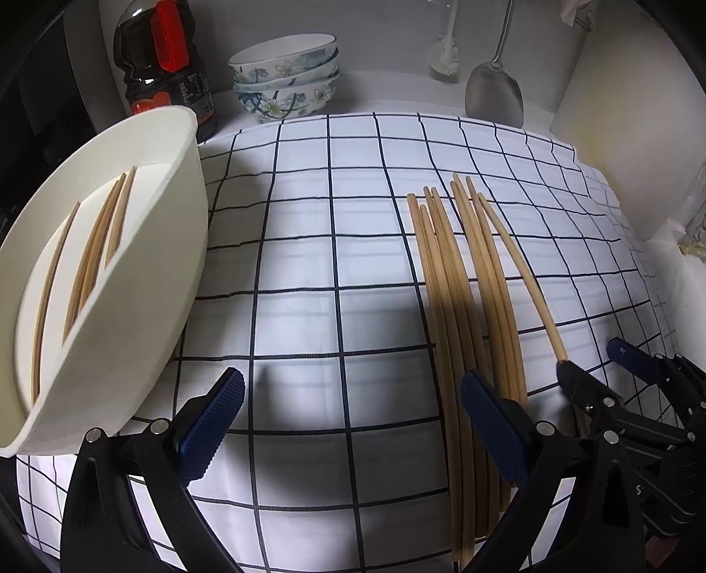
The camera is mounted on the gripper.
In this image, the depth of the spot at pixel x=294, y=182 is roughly 20.1 cm.
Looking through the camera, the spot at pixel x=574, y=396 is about 11.0 cm away.
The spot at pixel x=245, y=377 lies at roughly 12.8 cm from the camera.
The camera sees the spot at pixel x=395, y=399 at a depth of 12.7 cm.
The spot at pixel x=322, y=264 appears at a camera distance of 16.4 cm.
